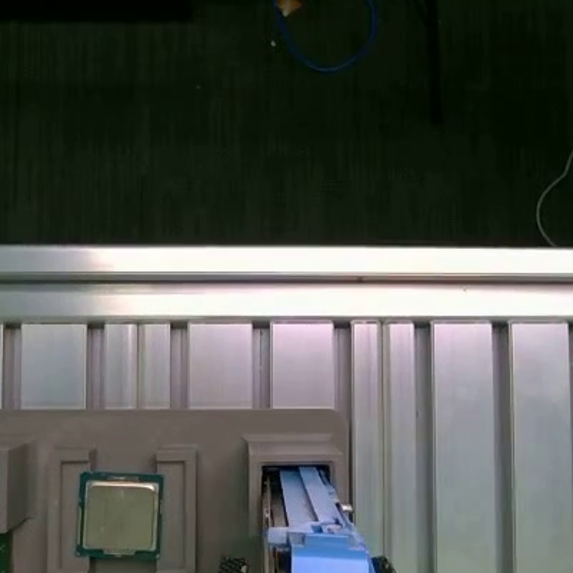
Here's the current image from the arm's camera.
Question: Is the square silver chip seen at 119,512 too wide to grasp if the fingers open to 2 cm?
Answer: yes

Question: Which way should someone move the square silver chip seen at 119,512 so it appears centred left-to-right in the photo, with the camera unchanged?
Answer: right

